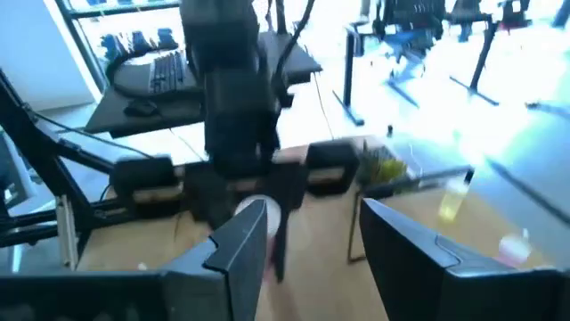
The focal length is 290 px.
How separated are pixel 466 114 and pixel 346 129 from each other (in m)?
1.132

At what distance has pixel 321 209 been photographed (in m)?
0.647

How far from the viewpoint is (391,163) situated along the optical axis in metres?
0.638

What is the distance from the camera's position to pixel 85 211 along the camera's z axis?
601mm

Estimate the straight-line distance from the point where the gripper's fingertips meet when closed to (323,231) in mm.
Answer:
510

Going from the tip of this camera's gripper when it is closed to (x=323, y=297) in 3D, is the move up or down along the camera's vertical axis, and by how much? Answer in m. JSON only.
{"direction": "down", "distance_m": 0.213}

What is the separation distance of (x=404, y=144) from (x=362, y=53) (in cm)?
189.7

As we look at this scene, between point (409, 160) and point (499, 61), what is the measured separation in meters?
2.498

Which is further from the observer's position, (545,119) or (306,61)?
(545,119)

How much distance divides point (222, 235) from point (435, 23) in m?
2.546

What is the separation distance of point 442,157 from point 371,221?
2328 mm

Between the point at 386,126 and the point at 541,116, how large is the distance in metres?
1.372

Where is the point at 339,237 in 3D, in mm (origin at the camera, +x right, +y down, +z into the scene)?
(100, 156, 585)

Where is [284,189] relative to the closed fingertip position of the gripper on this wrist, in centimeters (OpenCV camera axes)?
(-1.5, 0.3, 10.5)

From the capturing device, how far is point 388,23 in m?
2.028

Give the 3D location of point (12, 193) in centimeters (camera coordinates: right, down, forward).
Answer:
(-124.5, 14.8, 127.6)

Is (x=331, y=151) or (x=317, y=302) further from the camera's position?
(x=317, y=302)

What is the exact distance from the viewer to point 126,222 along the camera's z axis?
0.643m

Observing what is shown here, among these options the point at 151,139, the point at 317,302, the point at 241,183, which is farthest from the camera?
the point at 151,139

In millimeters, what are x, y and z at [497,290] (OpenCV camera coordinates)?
(33, 21, 46)

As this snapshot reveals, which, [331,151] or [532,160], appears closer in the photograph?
[331,151]

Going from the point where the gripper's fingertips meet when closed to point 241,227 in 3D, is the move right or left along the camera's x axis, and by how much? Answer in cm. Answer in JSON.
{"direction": "left", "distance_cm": 2.4}

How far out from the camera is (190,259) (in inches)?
2.44

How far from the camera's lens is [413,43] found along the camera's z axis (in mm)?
3402

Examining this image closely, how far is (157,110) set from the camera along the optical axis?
92.3cm

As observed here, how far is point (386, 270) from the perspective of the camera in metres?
0.084

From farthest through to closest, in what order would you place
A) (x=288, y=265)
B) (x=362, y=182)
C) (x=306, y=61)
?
(x=306, y=61), (x=362, y=182), (x=288, y=265)
